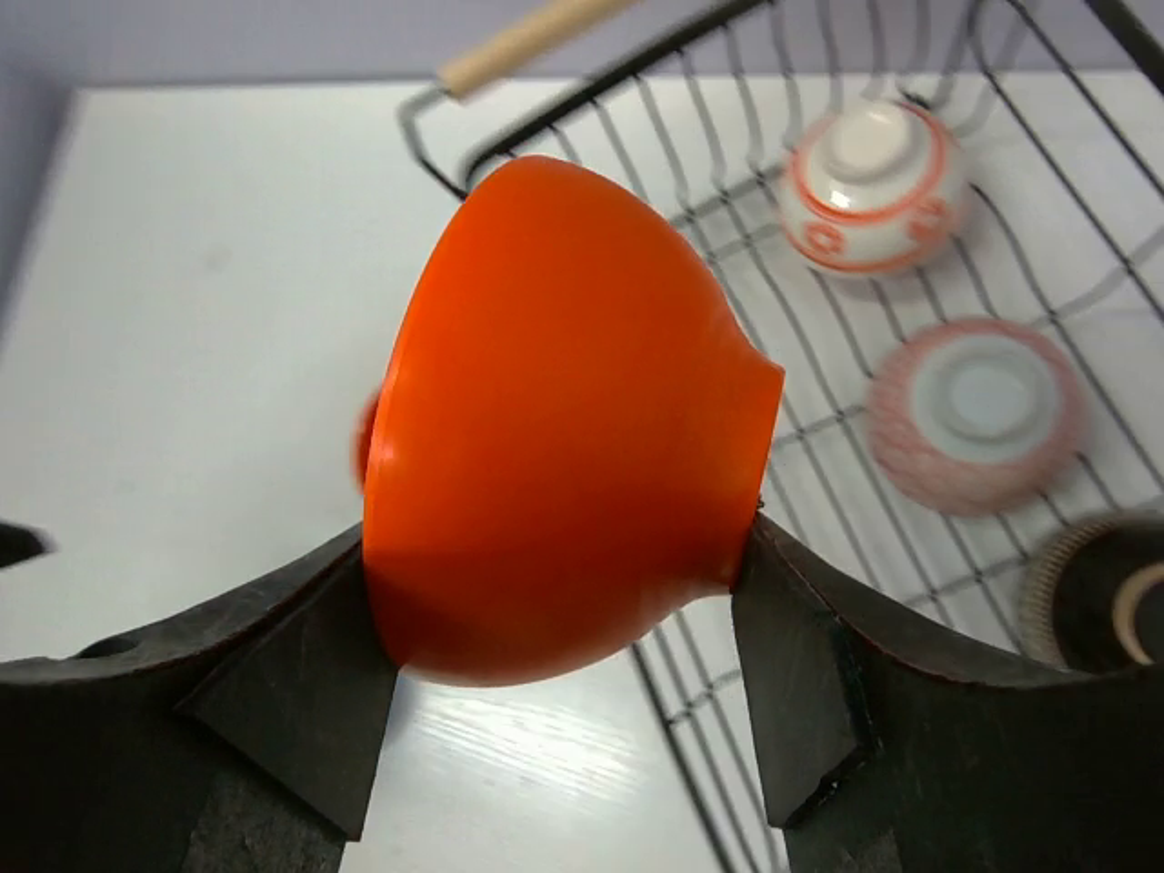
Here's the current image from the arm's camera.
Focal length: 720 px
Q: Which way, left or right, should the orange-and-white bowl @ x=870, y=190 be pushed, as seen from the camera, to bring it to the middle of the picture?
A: left
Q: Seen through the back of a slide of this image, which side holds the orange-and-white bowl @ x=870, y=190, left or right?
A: left
